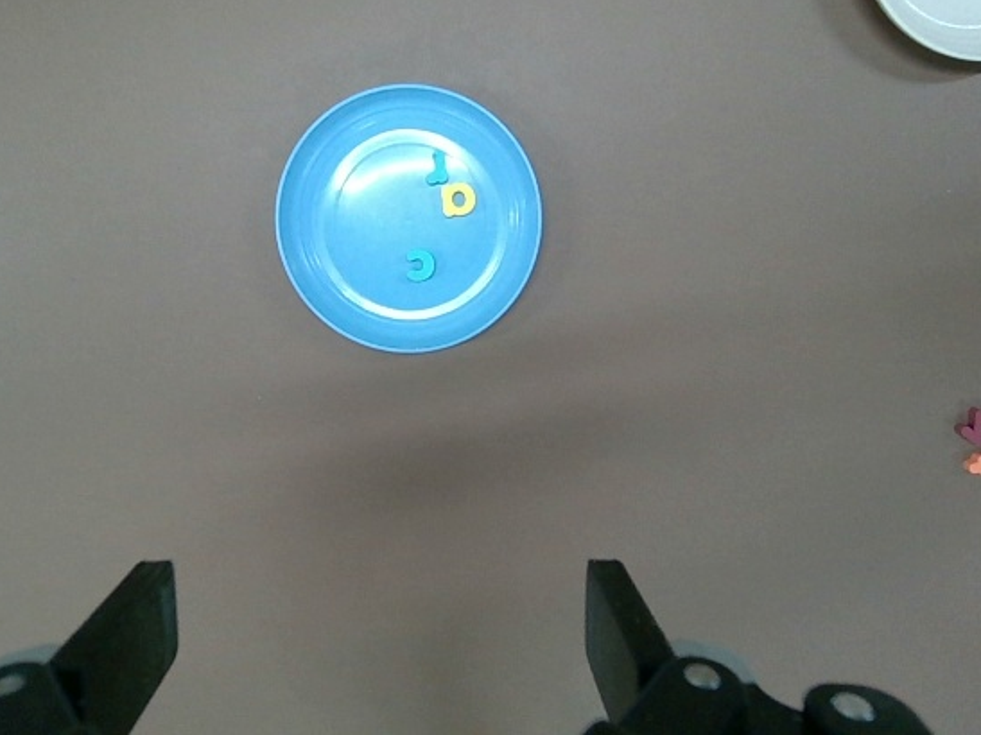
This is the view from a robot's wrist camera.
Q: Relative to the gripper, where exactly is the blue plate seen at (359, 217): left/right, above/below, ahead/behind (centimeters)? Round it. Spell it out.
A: Left: four centimetres, up: ten centimetres and forward: thirty-eight centimetres.
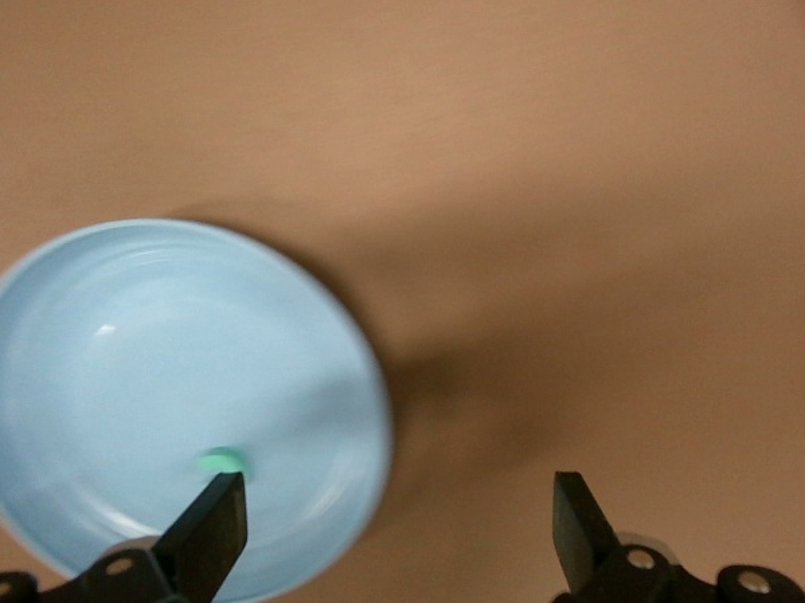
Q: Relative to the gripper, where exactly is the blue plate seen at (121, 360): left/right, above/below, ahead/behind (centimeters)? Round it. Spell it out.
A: Left: fourteen centimetres, up: two centimetres and forward: nine centimetres.
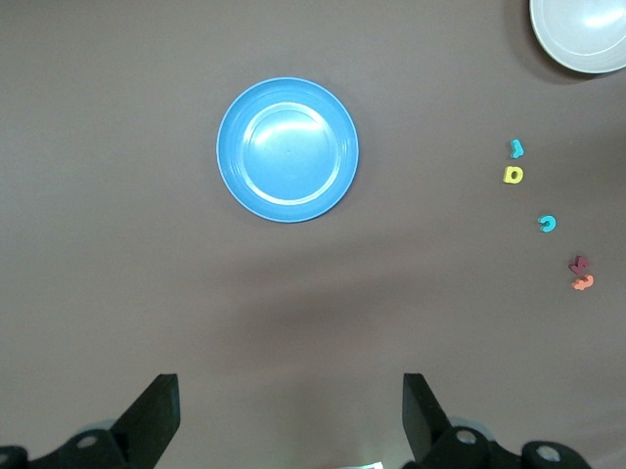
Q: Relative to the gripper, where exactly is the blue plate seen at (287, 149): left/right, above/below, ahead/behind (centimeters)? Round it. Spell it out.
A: Left: three centimetres, up: sixteen centimetres and forward: thirty-nine centimetres.
